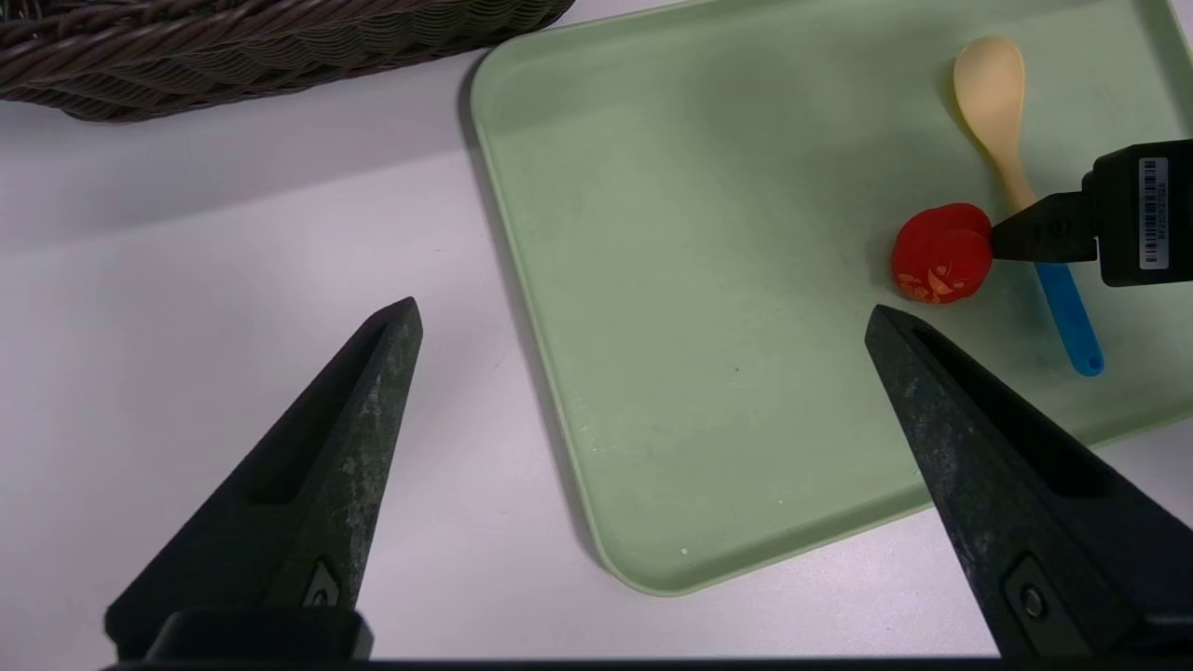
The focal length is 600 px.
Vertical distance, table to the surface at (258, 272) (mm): 0
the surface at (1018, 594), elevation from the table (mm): 203
